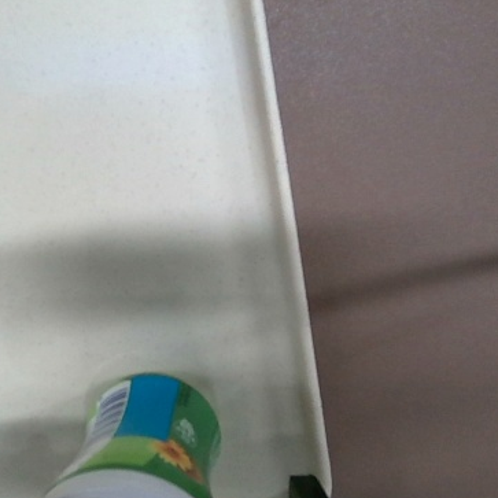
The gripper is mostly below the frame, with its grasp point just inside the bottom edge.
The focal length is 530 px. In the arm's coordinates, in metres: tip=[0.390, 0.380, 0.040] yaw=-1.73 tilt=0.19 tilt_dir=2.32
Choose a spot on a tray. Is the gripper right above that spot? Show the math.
Tray: at (48, 162)
Going straight down, the gripper lands at: (139, 481)
Offset right in the picture ≈ -0.037 m
Offset up in the picture ≈ 0.090 m
Picture right, in the arm's axes = (cos(yaw), sin(yaw)) = (cos(-1.73), sin(-1.73)) = (-0.159, -0.987)
Picture up, in the arm's axes = (-sin(yaw), cos(yaw)) = (0.987, -0.159)
Move = offset right × picture right + offset up × picture up = -0.037 × (-0.159, -0.987) + 0.090 × (0.987, -0.159) = (0.095, 0.022) m
New position = tip + move = (0.390, 0.380) + (0.095, 0.022) = (0.485, 0.402) m
Length of the move = √(0.095² + 0.022²) = 0.098 m
Lined up (within 0.02 m)? 0.098 ≥ 0.02, so no
